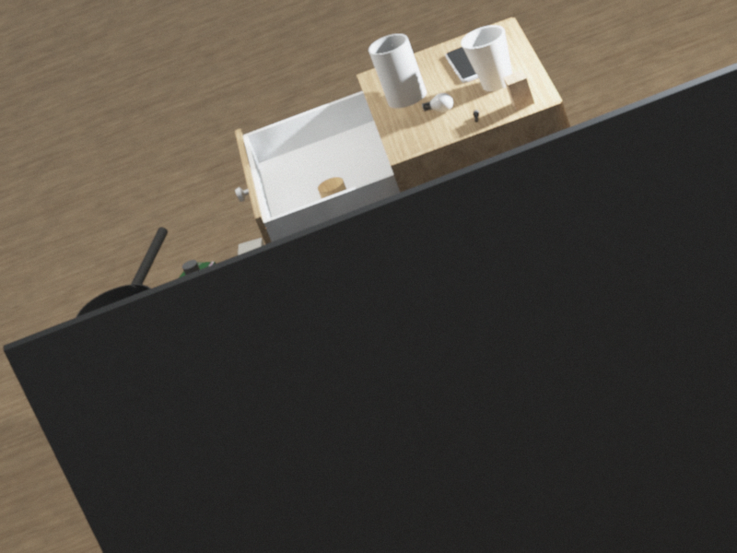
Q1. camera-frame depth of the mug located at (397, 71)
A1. It's roughly 4.00 m from the lens.

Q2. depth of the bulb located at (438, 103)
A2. It's roughly 3.95 m from the lens.

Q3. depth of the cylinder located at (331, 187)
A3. It's roughly 4.01 m from the lens.

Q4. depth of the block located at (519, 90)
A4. It's roughly 3.87 m from the lens.

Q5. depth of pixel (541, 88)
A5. It's roughly 3.92 m from the lens.

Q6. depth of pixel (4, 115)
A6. It's roughly 7.48 m from the lens.

